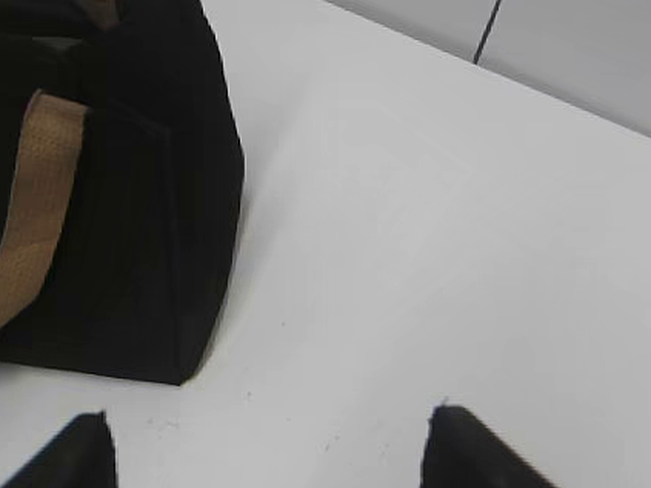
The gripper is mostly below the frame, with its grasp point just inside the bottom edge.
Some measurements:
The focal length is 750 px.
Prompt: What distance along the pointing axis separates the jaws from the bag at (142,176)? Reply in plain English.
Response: 244 mm ahead.

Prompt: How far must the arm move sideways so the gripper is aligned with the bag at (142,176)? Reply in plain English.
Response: About 56 mm to the left, I think.

